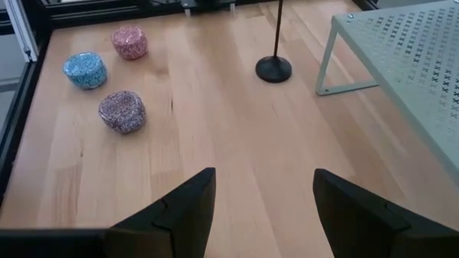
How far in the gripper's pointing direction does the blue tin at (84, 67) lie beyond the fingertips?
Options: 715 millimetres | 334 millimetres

334 millimetres

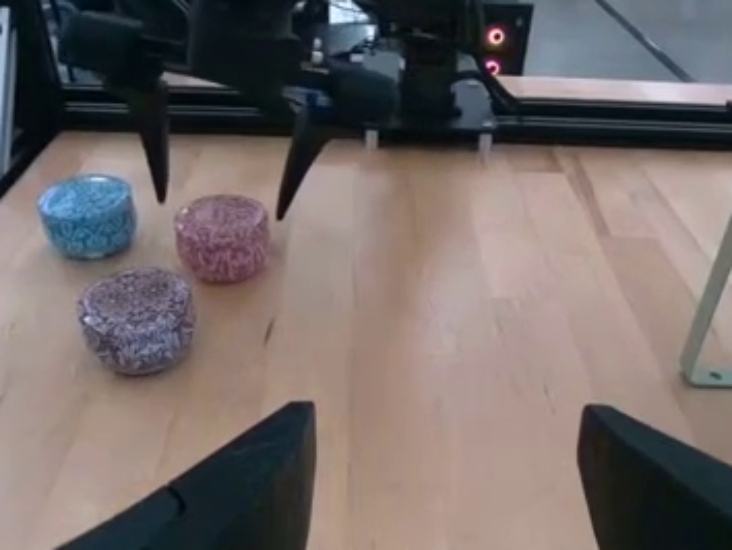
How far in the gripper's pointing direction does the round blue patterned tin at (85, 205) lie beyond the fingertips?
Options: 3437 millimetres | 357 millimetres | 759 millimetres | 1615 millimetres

357 millimetres

